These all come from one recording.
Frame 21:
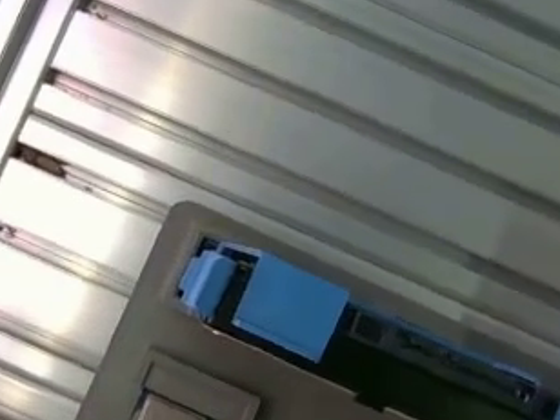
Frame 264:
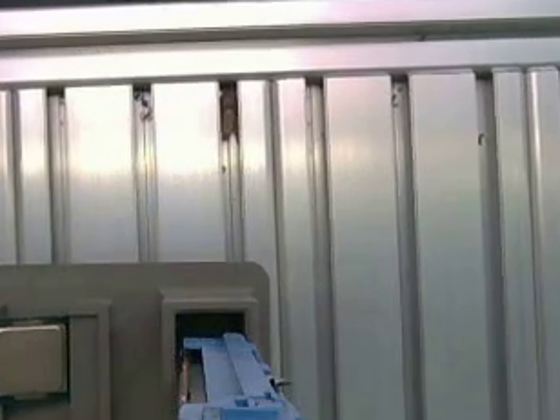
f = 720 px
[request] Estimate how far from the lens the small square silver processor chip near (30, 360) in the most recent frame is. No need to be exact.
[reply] approximately 302 millimetres
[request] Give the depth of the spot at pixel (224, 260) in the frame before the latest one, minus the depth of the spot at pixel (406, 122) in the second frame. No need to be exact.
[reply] -160 millimetres
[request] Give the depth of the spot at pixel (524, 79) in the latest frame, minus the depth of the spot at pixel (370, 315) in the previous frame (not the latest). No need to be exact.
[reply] 154 millimetres
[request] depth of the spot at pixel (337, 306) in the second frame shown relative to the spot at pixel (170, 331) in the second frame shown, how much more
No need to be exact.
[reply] approximately 45 millimetres
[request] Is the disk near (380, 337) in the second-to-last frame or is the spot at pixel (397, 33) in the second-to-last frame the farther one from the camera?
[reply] the spot at pixel (397, 33) in the second-to-last frame
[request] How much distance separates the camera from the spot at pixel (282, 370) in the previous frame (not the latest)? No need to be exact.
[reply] approximately 343 millimetres
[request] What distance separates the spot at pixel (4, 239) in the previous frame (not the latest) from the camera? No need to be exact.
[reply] approximately 346 millimetres
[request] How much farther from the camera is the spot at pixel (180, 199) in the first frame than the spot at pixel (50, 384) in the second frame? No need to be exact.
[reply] 48 millimetres
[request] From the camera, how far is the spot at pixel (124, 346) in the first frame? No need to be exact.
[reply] approximately 335 millimetres
